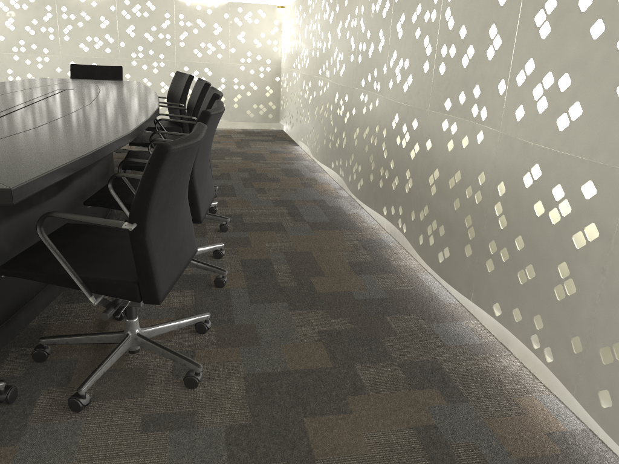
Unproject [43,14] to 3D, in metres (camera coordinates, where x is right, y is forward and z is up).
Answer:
(-2.76, 5.56, 2.26)

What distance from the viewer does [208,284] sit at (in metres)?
2.32

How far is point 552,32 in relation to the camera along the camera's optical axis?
1.57m

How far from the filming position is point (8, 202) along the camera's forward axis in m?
1.25

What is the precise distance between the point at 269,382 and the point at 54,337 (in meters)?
0.70

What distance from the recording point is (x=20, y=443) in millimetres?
1377

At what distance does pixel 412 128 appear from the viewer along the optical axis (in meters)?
2.55

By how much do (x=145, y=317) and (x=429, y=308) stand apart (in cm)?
114

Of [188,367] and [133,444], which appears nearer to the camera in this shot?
[133,444]

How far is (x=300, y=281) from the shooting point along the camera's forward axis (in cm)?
240

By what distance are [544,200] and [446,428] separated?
28.6 inches

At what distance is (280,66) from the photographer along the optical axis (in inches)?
245

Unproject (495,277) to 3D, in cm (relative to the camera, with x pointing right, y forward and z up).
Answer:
(66, 191, -16)

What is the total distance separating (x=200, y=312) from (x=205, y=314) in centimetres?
18

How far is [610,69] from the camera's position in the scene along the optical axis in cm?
135

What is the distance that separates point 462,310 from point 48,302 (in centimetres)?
165

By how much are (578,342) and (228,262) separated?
1553 mm

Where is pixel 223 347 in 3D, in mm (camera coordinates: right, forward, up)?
(-299, 1860, -400)

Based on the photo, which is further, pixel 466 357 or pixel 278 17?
pixel 278 17

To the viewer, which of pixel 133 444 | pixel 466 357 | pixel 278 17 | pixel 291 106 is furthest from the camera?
pixel 278 17

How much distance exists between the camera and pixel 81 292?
1.54m

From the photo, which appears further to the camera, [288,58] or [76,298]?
[288,58]

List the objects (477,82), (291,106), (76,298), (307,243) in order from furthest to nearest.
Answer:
1. (291,106)
2. (307,243)
3. (76,298)
4. (477,82)
